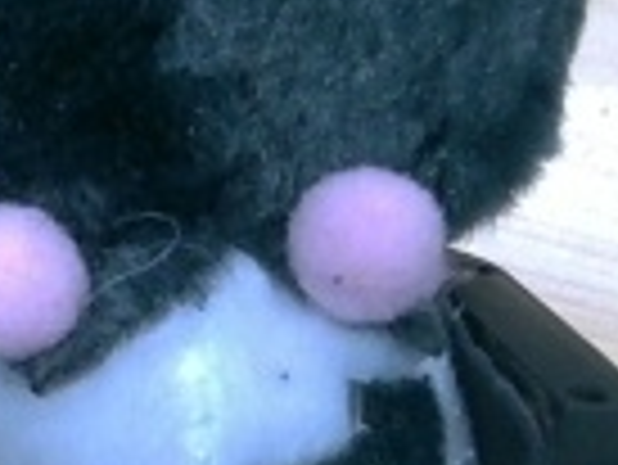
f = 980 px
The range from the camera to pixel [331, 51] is seven centimetres.
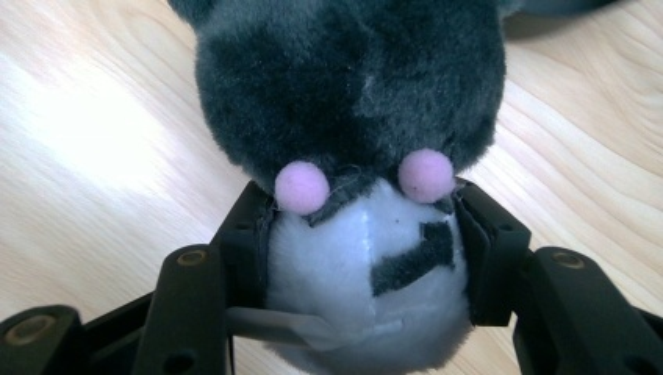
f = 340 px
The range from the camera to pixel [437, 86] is seven centimetres.
